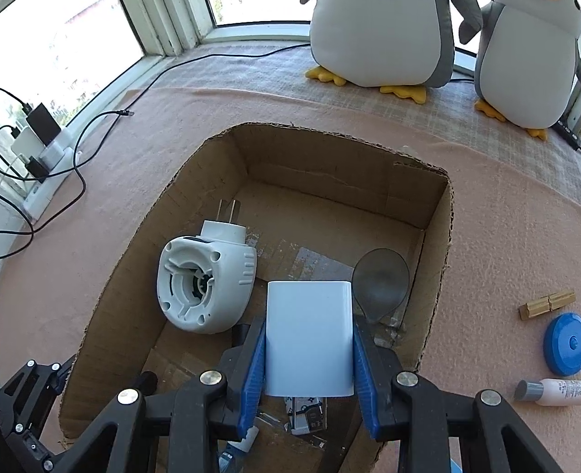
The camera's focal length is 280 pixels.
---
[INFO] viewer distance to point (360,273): 18 cm
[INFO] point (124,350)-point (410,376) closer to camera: point (410,376)
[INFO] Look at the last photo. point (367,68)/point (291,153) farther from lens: point (367,68)
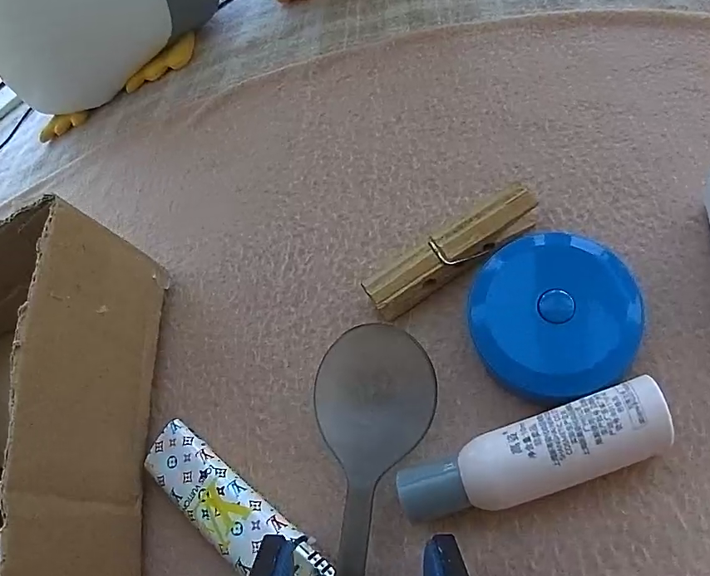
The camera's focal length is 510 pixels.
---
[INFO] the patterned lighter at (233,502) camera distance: 14 cm
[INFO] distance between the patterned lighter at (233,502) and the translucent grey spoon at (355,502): 4 cm
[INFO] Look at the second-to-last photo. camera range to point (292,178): 22 cm
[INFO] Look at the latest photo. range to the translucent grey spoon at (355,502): 13 cm
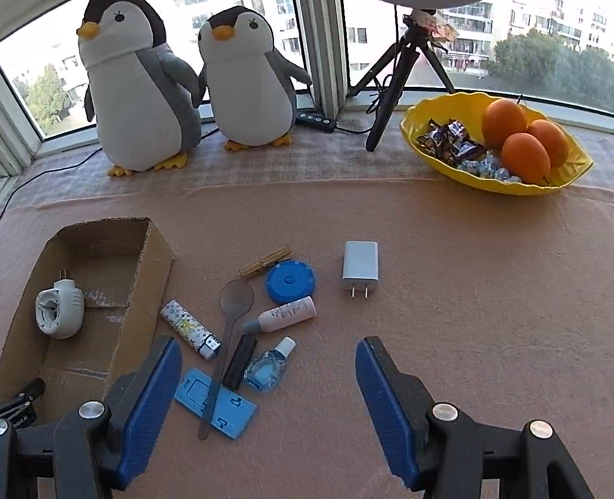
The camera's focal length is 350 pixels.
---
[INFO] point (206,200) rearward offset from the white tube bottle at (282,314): 13 cm
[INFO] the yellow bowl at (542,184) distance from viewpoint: 38 cm
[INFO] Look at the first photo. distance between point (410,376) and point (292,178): 17 cm
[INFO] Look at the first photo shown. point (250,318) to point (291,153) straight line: 12 cm
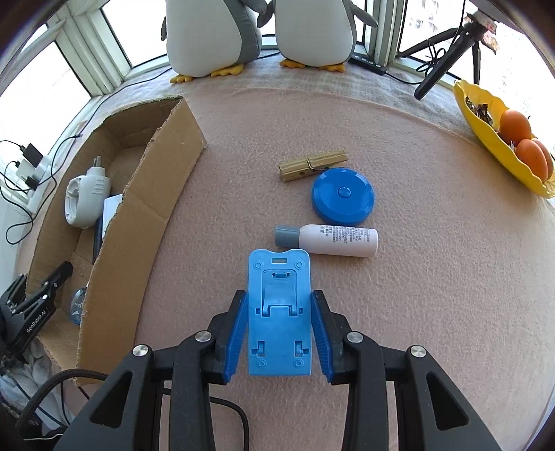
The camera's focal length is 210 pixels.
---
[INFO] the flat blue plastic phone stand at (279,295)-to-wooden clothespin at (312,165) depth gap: 5 cm
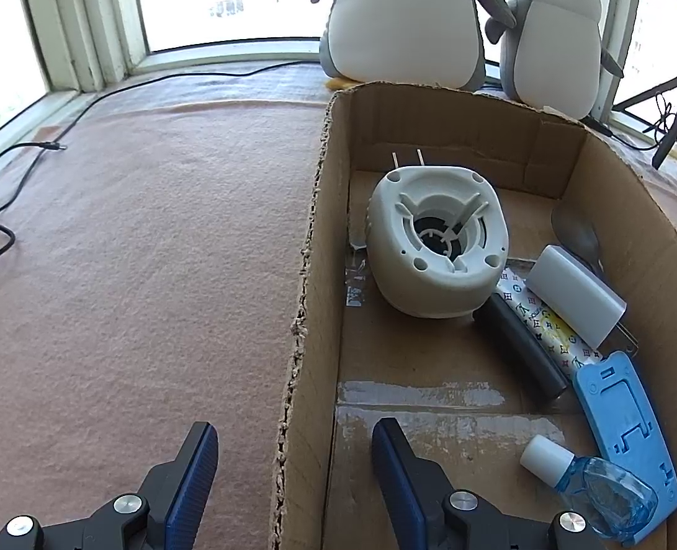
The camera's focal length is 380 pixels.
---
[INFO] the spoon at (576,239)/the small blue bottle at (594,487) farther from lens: the spoon
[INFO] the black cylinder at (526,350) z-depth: 14 cm
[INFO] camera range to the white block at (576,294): 14 cm
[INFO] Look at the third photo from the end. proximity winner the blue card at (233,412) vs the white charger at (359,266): the blue card
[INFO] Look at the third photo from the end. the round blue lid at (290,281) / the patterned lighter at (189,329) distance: 11 cm
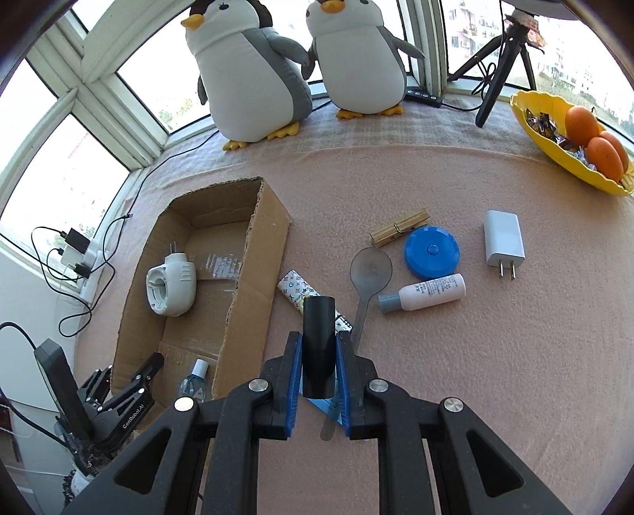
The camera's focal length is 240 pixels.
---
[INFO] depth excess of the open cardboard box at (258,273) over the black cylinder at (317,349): 8 cm
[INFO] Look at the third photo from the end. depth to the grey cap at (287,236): 15 cm
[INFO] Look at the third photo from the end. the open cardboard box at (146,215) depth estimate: 14 cm
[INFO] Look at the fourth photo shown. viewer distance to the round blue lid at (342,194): 15 cm
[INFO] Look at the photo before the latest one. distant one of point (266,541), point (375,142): point (375,142)
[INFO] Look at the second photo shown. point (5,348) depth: 24 cm
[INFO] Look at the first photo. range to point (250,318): 18 cm
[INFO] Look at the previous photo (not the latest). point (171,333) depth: 15 cm
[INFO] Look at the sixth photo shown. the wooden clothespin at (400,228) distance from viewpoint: 21 cm
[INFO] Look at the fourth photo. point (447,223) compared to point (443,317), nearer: point (443,317)
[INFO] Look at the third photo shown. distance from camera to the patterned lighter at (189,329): 33 cm
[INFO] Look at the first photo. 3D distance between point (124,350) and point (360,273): 17 cm
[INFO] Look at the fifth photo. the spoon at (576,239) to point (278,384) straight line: 18 cm
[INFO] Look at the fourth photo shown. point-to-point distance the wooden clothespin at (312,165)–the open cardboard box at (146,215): 14 cm
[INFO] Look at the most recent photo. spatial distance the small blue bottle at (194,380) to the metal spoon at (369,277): 19 cm
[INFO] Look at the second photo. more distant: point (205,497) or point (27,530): point (205,497)
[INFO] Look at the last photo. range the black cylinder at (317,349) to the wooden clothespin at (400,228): 14 cm
